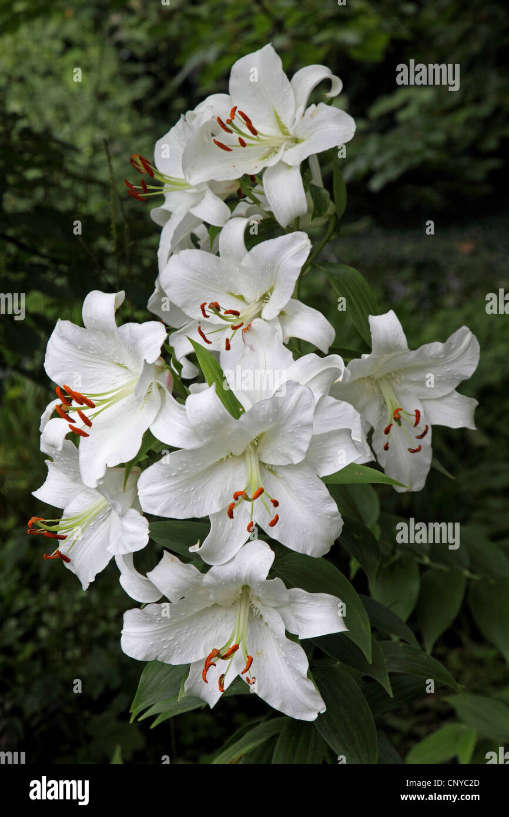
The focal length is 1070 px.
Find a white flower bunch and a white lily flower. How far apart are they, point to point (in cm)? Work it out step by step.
White flower bunch: at (239, 402), depth ~ 82.0 cm
White lily flower: at (234, 630), depth ~ 84.3 cm
Difference across the image ~ 17.9 cm
Depth difference = 84.3 - 82.0 = 2.3 cm
Total distance = sqrt(difference across the image**2 + depth difference**2) = sqrt(17.9**2 + 2.3**2) = 18.0 cm
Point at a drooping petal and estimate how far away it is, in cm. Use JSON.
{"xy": [176, 630], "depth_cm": 84.0}
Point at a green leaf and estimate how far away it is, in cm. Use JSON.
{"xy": [328, 584], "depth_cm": 86.5}
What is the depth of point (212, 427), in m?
0.78
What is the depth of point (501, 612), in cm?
121.9
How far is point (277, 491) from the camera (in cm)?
82.2
